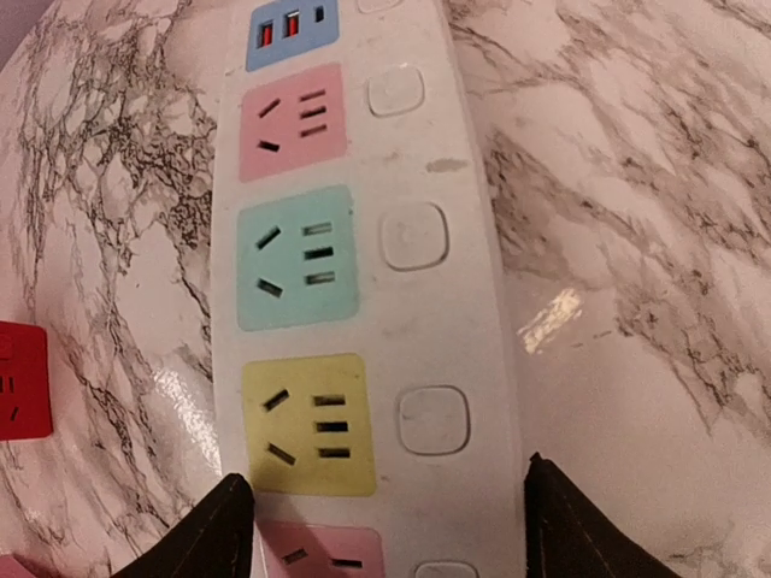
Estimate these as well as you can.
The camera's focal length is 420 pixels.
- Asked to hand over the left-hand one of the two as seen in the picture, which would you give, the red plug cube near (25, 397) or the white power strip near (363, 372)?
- the red plug cube
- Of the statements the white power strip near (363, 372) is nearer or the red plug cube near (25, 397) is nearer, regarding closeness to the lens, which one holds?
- the white power strip is nearer
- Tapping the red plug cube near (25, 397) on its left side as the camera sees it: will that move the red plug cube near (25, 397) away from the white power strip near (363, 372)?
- no
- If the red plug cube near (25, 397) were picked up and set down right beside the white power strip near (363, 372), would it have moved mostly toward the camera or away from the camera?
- toward the camera
